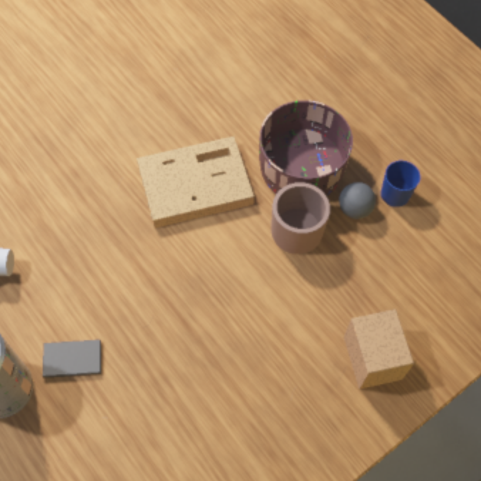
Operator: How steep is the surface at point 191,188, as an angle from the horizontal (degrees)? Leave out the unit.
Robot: 1
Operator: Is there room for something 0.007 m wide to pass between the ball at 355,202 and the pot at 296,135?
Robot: Yes
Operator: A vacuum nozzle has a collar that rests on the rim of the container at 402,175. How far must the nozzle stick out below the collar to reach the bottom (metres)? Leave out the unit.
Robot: 0.038
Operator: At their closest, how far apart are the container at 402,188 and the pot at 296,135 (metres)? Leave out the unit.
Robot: 0.044
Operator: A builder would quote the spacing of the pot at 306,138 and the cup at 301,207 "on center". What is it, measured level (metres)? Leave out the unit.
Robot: 0.090
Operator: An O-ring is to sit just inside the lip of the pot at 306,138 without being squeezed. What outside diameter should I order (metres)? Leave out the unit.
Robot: 0.105
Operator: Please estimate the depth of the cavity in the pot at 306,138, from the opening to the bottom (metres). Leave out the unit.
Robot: 0.054
